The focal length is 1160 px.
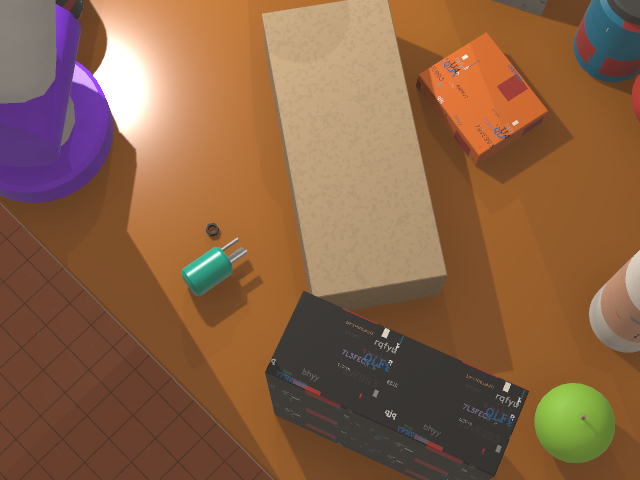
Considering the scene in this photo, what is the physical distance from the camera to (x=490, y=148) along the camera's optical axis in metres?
0.963

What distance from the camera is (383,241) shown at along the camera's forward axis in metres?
0.897

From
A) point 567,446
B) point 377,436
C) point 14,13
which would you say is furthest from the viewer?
point 567,446

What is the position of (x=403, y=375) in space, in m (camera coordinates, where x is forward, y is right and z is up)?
(0.731, 0.053, -0.086)

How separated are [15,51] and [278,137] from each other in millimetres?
292

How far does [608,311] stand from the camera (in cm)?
89.3

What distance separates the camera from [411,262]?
35.14 inches

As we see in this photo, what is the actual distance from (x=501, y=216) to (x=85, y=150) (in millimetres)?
350

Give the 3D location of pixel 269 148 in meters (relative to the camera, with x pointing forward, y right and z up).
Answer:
(0.989, -0.043, 0.078)

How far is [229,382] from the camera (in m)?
0.933

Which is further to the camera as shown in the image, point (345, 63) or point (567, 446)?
point (345, 63)

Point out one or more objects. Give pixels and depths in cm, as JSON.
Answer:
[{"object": "charger", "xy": [211, 268], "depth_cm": 92.5}]

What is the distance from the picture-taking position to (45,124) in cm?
85.0

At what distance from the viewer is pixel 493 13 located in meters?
1.026

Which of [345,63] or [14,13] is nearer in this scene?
[14,13]

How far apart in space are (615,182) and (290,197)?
276mm

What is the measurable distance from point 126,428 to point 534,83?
84.7 cm

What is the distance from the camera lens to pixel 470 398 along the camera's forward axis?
72.7cm
